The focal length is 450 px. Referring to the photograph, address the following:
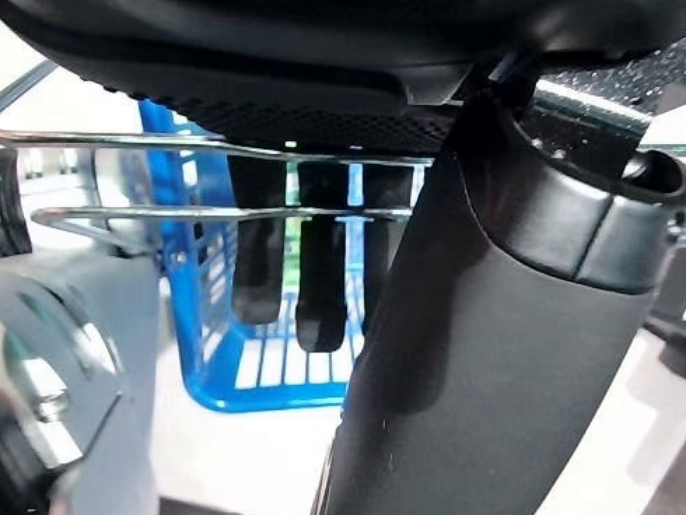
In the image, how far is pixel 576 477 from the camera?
68.7 cm

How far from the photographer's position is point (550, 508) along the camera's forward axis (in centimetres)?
69.1

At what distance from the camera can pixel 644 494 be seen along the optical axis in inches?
28.50

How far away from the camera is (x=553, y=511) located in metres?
0.693

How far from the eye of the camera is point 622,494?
0.713 m

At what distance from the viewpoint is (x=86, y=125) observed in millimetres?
486

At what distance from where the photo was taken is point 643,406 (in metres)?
0.685

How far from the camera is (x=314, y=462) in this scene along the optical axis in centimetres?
59.2

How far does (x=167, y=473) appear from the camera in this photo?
56.5 cm
